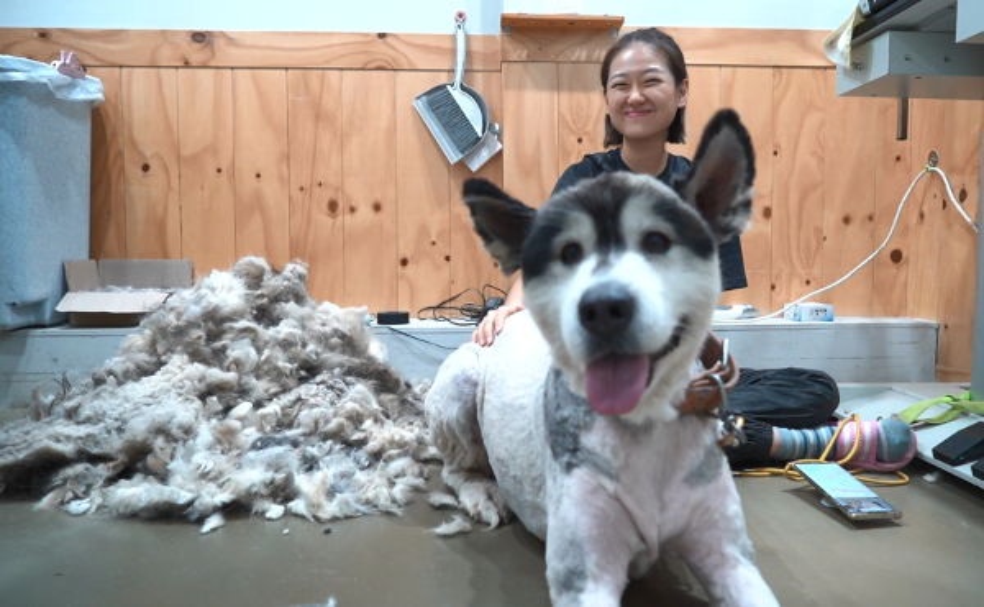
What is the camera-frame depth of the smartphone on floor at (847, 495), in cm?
154.5
